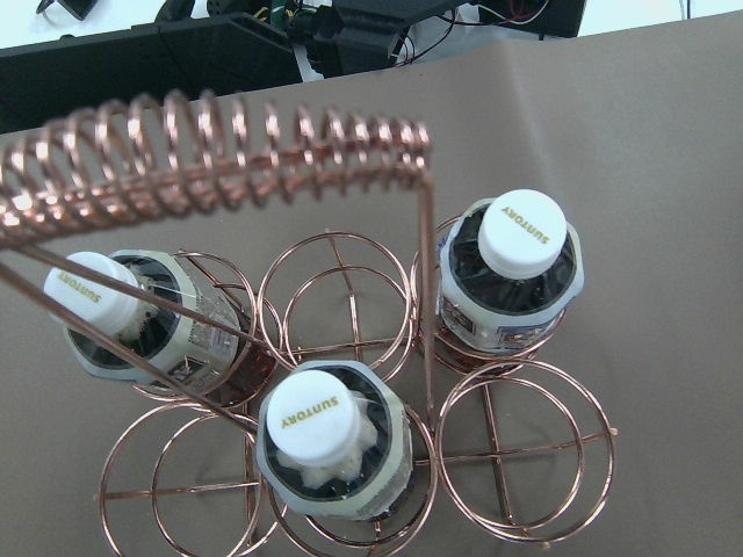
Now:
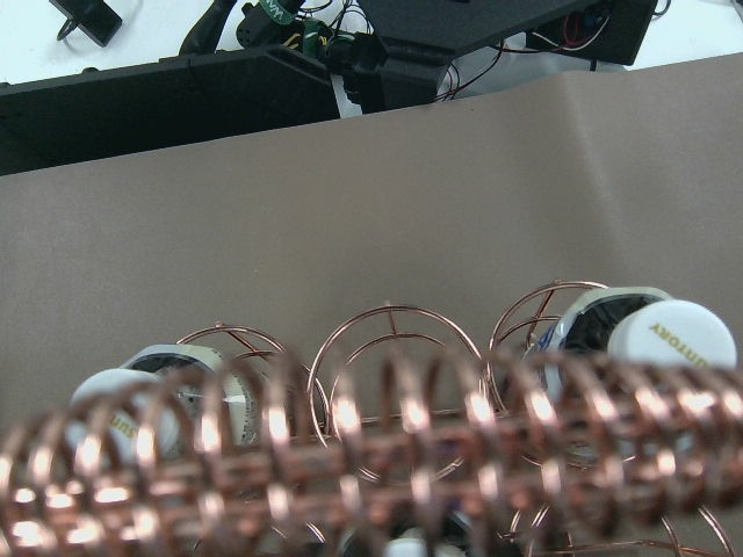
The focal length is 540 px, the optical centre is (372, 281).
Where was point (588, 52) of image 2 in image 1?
[535, 26]
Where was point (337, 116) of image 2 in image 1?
[299, 82]
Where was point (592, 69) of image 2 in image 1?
[540, 41]
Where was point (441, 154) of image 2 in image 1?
[391, 115]
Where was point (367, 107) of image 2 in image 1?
[328, 74]
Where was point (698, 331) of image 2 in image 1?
[539, 212]
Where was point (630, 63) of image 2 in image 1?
[574, 36]
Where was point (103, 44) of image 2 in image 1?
[81, 18]
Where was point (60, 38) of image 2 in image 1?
[40, 12]
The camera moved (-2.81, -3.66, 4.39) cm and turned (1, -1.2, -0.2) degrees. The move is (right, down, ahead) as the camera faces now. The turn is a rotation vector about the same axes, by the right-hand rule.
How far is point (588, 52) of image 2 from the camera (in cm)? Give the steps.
Same point in image 1: (535, 26)
Lens distortion: small
With the camera's turn undone = (535, 26) rotated by (-1, 1.2, 0.2) degrees = (547, 36)
Parallax in x = 547 − 588 = -41 px
Pixels from centre = 547 − 372 = 175 px
Depth = (focal length × move right − pixels from centre × move ahead) / parallax = (540 × (-2.81) − 175 × 4.39) / (-41) = (-1517.4 − 768.25) / (-41) = -2285.65 / (-41) = 55.7 cm
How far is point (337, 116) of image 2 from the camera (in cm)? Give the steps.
Same point in image 1: (299, 82)
Lens distortion: small
With the camera's turn undone = (299, 82) rotated by (-1, 1.2, 0.2) degrees = (312, 93)
Parallax in x = 312 − 337 = -25 px
Pixels from centre = 312 − 372 = -60 px
Depth = (focal length × move right − pixels from centre × move ahead) / parallax = (540 × (-2.81) − (-60) × 4.39) / (-25) = (-1517.4 − (-263.4)) / (-25) = -1254 / (-25) = 50.2 cm
